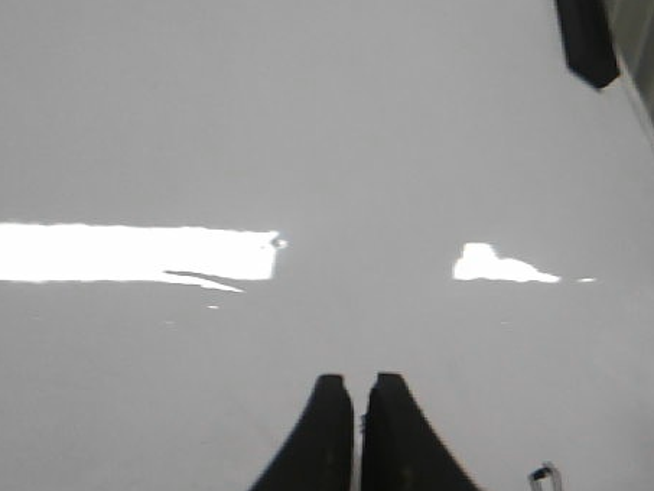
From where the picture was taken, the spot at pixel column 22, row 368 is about 28.2 cm away.
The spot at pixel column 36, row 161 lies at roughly 31.8 cm from the camera.
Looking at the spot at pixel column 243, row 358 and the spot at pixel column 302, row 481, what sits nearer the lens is the spot at pixel column 302, row 481.
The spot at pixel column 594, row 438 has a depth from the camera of 45.8 cm.
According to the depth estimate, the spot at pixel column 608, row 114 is 67.1 cm from the camera.
